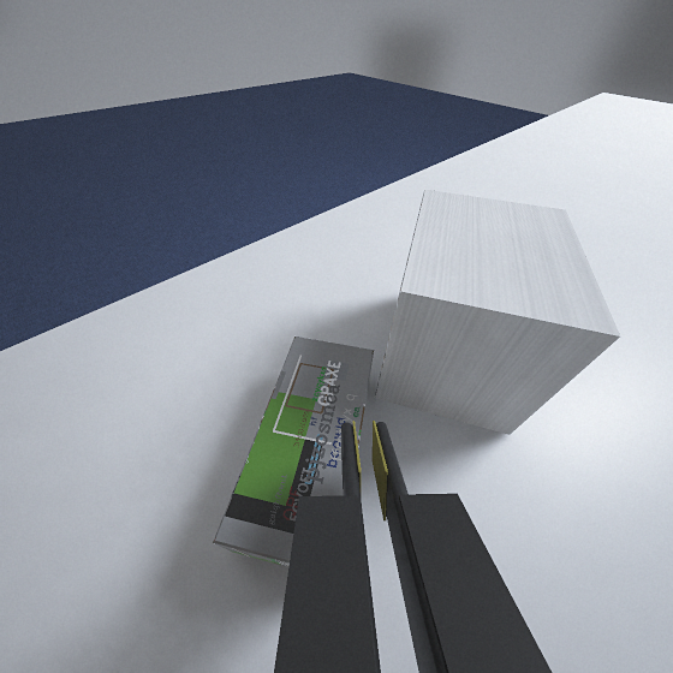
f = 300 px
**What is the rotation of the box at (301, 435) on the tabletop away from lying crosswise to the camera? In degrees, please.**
approximately 78°

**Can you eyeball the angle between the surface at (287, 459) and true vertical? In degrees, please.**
approximately 90°

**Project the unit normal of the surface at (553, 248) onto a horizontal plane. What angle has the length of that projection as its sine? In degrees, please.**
approximately 0°

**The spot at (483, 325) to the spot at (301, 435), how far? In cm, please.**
approximately 8.6 cm

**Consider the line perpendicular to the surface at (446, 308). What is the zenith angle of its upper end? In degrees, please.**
approximately 89°

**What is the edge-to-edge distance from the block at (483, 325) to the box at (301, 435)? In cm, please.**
approximately 0.5 cm

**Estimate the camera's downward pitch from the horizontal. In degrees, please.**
approximately 49°

